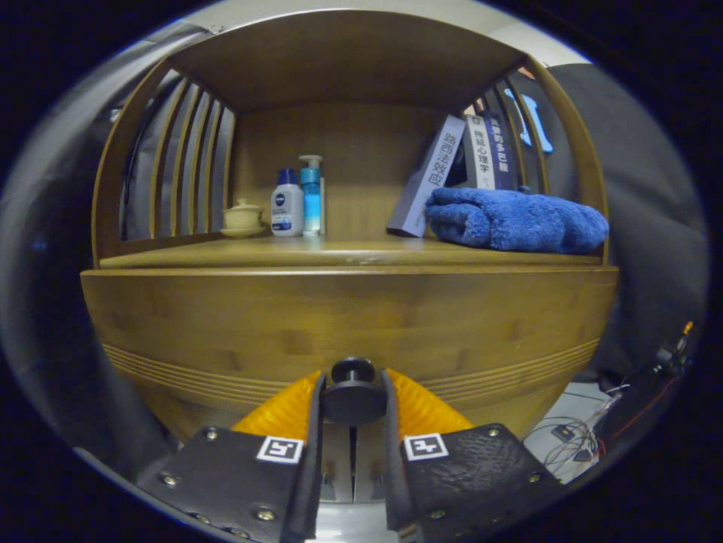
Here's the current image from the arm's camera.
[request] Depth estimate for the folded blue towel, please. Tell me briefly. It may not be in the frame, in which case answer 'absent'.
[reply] Maybe 0.161 m.
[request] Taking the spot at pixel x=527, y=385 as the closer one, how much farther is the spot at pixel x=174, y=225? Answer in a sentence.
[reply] The spot at pixel x=174, y=225 is farther by 0.125 m.
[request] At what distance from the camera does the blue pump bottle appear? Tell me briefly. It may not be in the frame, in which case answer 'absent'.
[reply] Depth: 0.423 m.
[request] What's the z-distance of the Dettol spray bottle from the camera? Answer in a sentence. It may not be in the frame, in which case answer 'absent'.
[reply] absent
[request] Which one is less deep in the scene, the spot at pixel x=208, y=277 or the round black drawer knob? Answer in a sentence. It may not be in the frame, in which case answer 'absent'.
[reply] The round black drawer knob is closer to the camera.
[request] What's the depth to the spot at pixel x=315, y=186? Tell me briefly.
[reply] 0.420 m, roughly.
